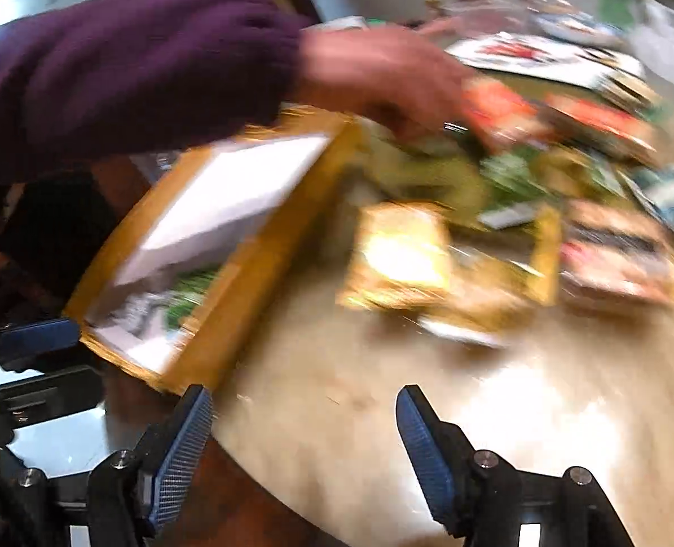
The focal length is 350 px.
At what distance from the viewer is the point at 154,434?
7.8cm

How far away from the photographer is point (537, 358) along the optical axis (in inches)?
6.74

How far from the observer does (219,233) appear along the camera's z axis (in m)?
0.305

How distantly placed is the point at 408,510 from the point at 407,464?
0.025 meters

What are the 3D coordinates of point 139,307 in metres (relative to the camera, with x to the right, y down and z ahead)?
(-0.178, 0.029, 0.279)

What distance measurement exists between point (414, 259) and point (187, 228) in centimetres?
25.4

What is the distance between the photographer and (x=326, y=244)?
11.42 inches

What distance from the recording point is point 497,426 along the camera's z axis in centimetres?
15.7

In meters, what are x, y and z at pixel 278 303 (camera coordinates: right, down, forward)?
(-0.045, 0.023, 0.267)

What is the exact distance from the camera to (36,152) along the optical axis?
0.144m

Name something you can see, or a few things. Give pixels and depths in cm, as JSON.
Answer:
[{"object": "golden packet", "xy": [399, 257], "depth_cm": 17.9}, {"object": "box", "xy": [218, 313], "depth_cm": 19.9}, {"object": "purple sleeve", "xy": [83, 71], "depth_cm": 12.5}]

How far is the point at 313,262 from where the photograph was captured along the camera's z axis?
0.282 metres

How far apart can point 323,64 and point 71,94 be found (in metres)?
0.139

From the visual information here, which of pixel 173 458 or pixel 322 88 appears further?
pixel 322 88

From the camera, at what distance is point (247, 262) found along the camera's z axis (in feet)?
0.705

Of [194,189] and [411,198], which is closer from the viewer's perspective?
[411,198]

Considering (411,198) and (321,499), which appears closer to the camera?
(321,499)

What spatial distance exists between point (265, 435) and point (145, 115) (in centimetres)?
20.1
